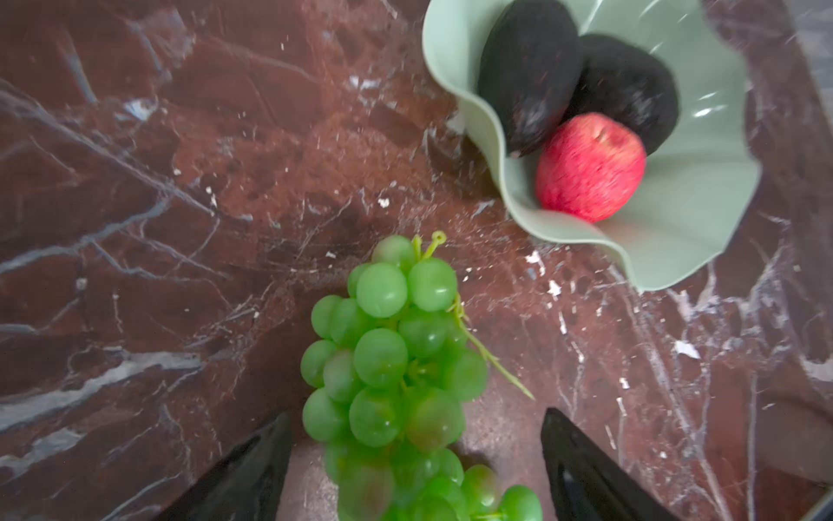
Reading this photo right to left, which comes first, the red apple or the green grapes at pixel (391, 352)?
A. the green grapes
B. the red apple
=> B.
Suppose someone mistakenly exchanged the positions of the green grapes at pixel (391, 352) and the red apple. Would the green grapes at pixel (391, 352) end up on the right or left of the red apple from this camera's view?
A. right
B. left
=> A.
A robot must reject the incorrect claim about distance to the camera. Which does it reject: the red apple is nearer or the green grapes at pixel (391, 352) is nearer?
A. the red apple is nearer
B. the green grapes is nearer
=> A.
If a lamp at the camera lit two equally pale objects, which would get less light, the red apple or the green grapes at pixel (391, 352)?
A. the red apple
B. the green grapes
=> A.
